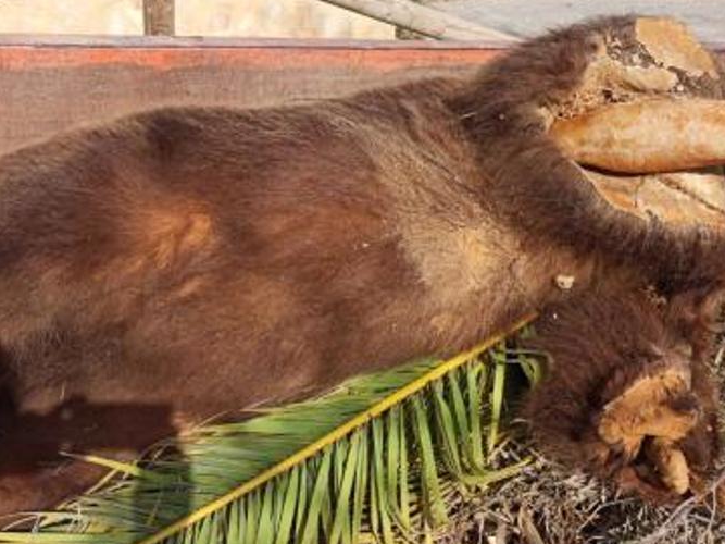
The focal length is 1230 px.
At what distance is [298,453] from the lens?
336 centimetres

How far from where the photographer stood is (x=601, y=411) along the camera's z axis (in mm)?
3140

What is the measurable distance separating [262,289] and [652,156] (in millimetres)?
1125

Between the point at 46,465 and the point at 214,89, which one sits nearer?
the point at 46,465

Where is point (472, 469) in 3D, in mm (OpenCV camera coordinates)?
(317, 569, 3544)

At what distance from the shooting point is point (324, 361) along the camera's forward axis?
3402mm

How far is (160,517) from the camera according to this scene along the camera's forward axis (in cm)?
327

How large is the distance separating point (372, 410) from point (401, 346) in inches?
7.7

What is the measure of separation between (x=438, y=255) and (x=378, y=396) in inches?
16.9

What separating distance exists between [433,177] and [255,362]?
2.38ft

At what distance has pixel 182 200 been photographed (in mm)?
3301

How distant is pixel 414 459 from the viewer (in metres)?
3.59

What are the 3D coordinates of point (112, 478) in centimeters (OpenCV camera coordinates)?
(-68, 56, 342)

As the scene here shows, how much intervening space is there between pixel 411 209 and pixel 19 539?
1.36 m

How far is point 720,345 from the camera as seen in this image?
12.4 feet

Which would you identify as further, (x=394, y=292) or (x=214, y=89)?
(x=214, y=89)

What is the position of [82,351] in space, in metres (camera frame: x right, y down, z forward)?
(-0.73, 0.21, 3.24)

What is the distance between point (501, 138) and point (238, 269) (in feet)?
2.68

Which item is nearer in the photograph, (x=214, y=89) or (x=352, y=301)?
(x=352, y=301)

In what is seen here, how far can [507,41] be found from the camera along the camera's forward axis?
457 centimetres

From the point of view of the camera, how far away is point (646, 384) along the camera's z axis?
124 inches
